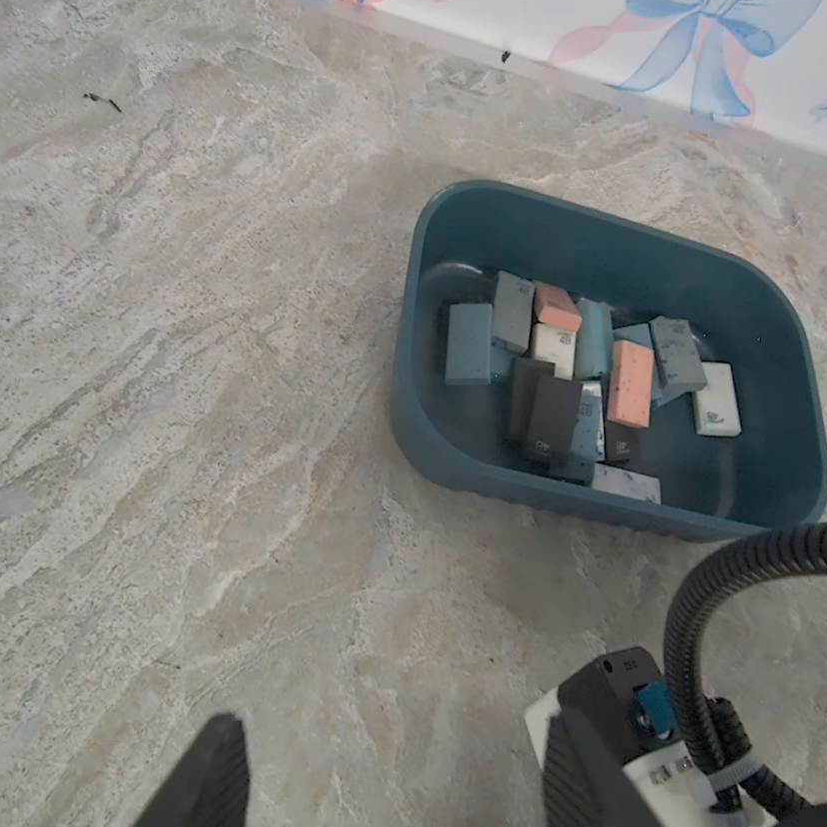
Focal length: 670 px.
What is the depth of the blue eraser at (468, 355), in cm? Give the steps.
Physical span: about 4.5 cm
Edge pixels: (467, 385), (472, 305)
Span in the image = sqrt((472 - 467)^2 + (385 - 305)^2) = 80 px
Depth = focal length * physical span / span in the image = 670 * 4.5 / 80 = 37.7 cm
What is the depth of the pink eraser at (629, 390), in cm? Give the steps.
Physical span: about 4.6 cm
Edge pixels: (626, 425), (635, 342)
Span in the image = sqrt((635 - 626)^2 + (425 - 342)^2) = 83 px
Depth = focal length * physical span / span in the image = 670 * 4.6 / 83 = 37.1 cm
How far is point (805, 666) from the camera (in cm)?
38.7
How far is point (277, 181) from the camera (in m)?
0.42
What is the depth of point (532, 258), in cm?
42.1
